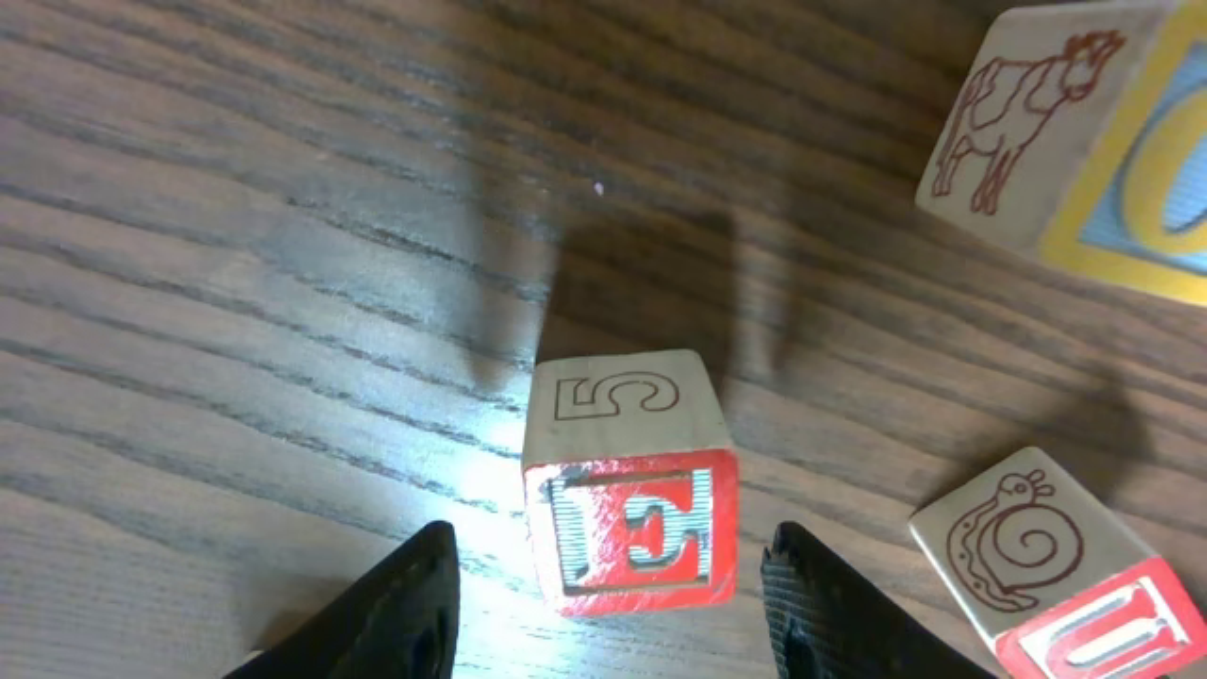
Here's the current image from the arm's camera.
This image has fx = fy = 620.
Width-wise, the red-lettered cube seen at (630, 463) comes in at 2.9cm.
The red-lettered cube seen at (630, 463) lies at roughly 8.4cm from the camera.
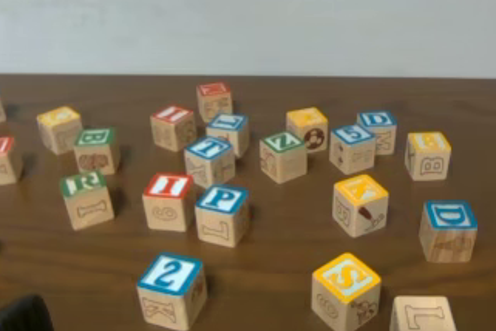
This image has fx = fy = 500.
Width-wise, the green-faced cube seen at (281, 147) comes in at 3.9cm.
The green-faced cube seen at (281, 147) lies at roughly 41.1cm from the camera.
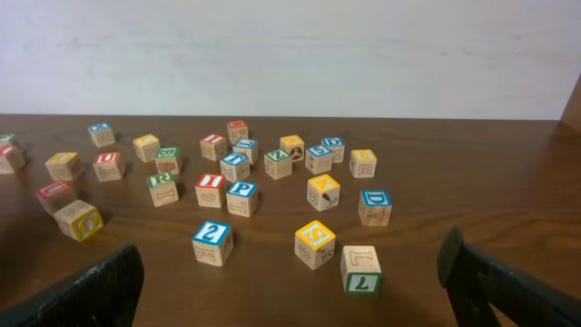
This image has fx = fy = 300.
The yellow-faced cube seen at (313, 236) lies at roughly 28.2cm from the camera.
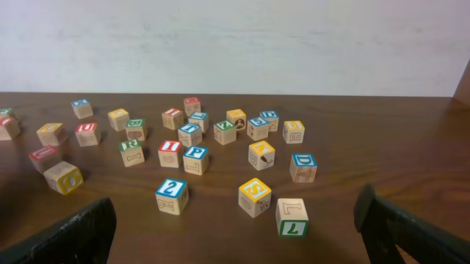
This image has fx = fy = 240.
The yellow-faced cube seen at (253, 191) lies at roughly 28.2cm from the camera.
